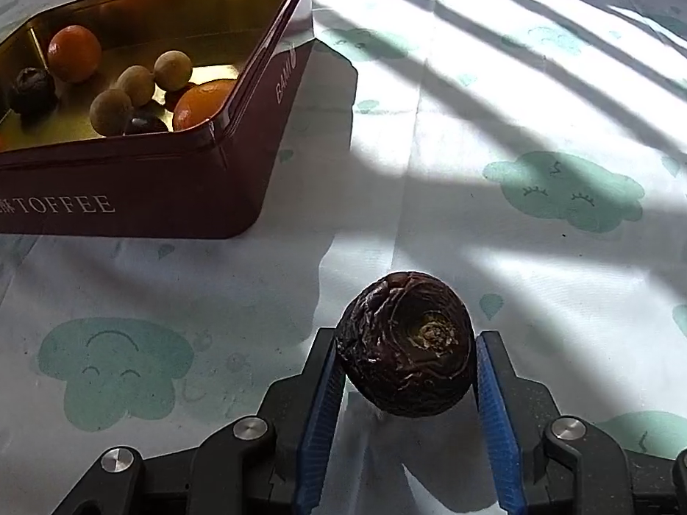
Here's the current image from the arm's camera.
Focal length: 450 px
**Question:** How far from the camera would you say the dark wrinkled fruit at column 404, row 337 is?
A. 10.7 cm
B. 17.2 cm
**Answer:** A

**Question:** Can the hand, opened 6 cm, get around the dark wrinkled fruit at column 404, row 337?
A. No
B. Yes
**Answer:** B

